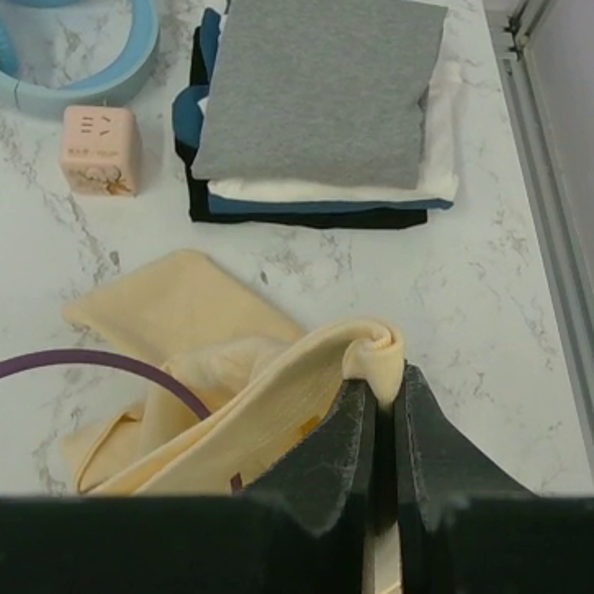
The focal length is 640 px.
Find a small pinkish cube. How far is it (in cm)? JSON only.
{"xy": [100, 136], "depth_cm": 52.9}
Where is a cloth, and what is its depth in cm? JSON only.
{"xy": [323, 71], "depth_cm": 54.3}
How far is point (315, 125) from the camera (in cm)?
51.9
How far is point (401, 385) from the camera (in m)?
0.130
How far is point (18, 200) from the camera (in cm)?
55.3
